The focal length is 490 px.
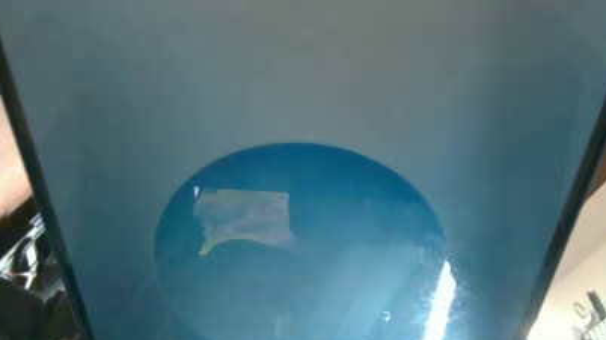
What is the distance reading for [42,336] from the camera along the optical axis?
19.87 inches

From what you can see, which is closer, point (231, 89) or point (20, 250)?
point (231, 89)

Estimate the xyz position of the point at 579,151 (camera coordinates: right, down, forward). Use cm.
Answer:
(3.7, -0.3, 6.5)

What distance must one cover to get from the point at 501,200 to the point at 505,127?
0.011 meters

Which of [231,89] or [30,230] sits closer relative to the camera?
[231,89]

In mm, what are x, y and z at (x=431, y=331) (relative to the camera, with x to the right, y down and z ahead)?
(22, 27, 81)

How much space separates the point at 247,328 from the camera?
0.082 meters

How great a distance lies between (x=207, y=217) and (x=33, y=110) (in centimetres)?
2.7

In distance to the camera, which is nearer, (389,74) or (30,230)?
(389,74)

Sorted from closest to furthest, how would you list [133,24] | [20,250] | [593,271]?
[133,24], [20,250], [593,271]

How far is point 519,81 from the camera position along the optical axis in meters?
0.061

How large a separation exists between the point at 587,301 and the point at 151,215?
2.649 m

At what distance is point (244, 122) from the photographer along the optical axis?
0.065 metres

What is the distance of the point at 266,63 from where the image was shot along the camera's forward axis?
6.1cm

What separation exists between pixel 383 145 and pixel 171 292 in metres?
0.042

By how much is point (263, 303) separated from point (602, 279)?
8.649 feet

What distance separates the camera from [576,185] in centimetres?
6.7

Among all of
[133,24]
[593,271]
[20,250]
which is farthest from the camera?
[593,271]

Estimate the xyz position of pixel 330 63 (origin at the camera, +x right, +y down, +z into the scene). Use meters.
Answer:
(0.003, -0.013, 0.061)

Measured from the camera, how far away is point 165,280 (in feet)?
0.255

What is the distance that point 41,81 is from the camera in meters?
0.064

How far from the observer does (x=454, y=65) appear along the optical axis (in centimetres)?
6.0
